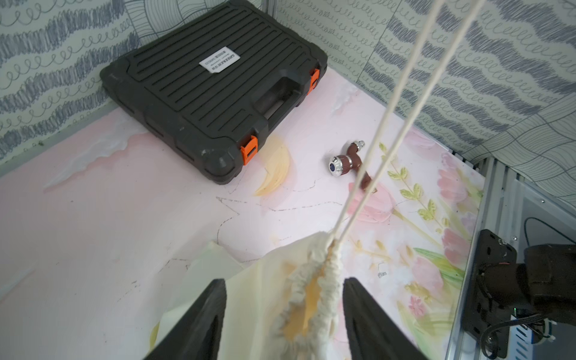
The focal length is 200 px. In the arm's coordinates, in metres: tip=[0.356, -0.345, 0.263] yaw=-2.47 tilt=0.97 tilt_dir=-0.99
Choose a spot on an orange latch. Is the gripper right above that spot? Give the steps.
Orange latch: pixel (249, 150)
Where the gripper would land: (263, 291)
Offset right in the picture ≈ -0.036 m
Offset up in the picture ≈ 0.199 m
Picture right, in the arm's axes = (cos(yaw), sin(yaw)) = (cos(-2.47), sin(-2.47)) = (-0.783, -0.622)
Picture up, in the arm's axes = (-sin(yaw), cos(yaw)) = (0.622, -0.783)
Move = offset right × picture right + offset up × picture up = -0.036 × (-0.783, -0.622) + 0.199 × (0.622, -0.783) = (0.152, -0.133) m
New position = tip + move = (0.356, -0.345) + (0.152, -0.133) = (0.508, -0.478) m
Length of the move = √(0.152² + (-0.133)²) = 0.202 m
Lined up (within 0.02 m)? 0.202 ≥ 0.02, so no
